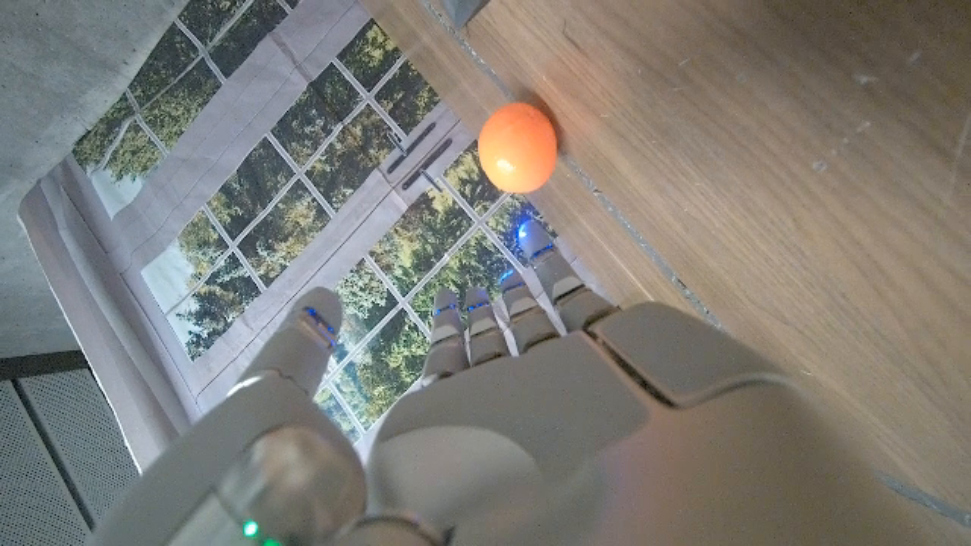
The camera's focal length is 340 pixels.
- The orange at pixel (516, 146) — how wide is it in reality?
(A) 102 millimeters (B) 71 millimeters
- B
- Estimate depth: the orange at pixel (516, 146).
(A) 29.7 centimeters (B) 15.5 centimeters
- A
